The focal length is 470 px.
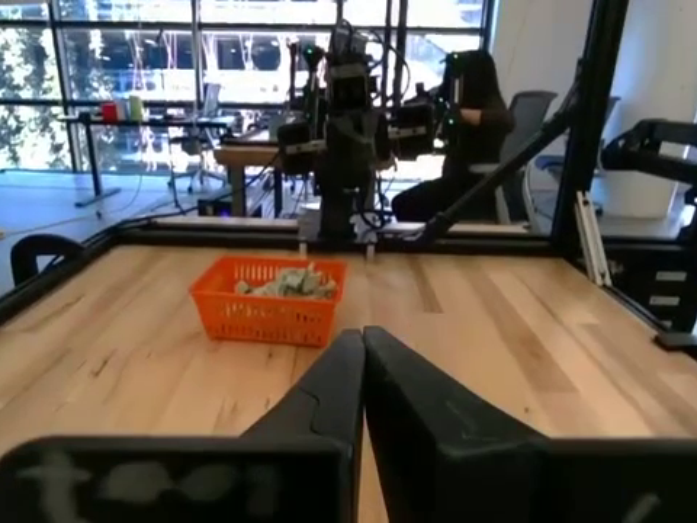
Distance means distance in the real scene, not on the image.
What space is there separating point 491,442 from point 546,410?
0.38 metres

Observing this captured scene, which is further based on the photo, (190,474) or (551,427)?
(551,427)

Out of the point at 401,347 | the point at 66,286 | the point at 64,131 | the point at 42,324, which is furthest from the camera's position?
the point at 64,131

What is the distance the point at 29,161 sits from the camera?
13.830 ft

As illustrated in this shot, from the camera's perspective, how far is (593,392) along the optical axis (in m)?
0.42

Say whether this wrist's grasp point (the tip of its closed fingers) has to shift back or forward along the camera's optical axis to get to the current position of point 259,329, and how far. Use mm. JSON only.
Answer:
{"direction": "forward", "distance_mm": 357}

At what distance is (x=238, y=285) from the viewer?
1.768ft

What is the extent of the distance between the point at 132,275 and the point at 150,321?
0.15m

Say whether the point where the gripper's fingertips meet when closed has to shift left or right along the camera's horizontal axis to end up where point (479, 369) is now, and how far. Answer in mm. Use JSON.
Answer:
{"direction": "right", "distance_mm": 119}

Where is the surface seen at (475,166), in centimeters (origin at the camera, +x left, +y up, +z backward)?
(-66.0, 49.7, -250.0)

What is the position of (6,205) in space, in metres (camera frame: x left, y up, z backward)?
(2.911, 0.477, -3.819)

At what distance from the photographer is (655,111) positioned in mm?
3894

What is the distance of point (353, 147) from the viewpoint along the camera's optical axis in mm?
533

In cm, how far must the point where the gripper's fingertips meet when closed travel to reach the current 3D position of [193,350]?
37.7

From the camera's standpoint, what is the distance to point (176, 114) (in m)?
4.10

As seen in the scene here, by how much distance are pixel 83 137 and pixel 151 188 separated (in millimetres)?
747

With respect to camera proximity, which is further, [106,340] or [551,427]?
[106,340]

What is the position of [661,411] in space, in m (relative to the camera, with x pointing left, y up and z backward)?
(-0.260, -0.125, -0.401)

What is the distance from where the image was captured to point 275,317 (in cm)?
46.0

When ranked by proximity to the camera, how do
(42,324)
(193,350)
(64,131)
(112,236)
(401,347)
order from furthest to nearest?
(64,131)
(112,236)
(42,324)
(193,350)
(401,347)

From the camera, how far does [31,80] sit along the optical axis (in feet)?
13.11

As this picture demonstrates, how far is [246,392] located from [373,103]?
0.38 m

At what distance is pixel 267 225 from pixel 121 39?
4035mm

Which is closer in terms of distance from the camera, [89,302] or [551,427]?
[551,427]

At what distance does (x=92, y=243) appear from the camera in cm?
67.7

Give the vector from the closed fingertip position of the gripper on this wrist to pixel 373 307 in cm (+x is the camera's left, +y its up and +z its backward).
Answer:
(-2.5, -3.4, -45.0)

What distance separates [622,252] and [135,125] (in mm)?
4077
